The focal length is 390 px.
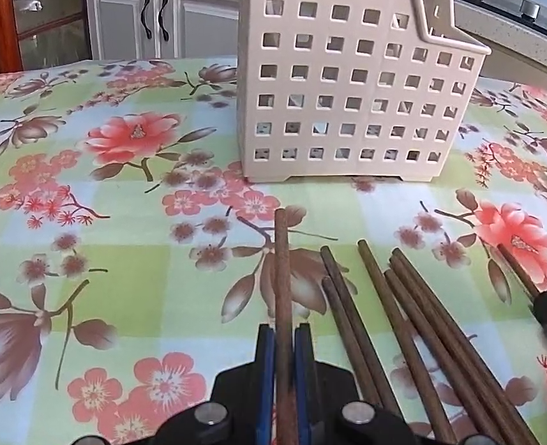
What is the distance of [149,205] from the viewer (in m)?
0.231

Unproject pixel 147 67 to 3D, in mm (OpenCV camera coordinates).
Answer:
(-138, -169, 393)

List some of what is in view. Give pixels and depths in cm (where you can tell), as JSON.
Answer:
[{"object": "table", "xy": [30, 217], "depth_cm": 21.6}, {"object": "white perforated utensil basket", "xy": [350, 75], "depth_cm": 20.5}, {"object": "brown wooden chopstick", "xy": [283, 267]}]

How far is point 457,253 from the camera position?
22.1cm

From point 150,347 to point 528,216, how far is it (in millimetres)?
274

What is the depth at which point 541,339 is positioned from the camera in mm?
176

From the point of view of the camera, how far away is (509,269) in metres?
0.214

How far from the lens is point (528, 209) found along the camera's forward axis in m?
0.263

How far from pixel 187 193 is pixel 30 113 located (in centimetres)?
21.3

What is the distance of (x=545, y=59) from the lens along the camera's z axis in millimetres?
439

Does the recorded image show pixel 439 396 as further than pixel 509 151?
No

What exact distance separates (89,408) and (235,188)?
0.515 ft

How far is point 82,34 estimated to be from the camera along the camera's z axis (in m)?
1.229

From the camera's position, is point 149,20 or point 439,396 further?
point 149,20

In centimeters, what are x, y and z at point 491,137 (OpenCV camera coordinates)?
(21.6, -8.7, 34.4)

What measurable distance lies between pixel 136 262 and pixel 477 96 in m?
0.434

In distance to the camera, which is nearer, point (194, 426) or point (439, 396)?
point (194, 426)

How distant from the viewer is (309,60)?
0.646 ft
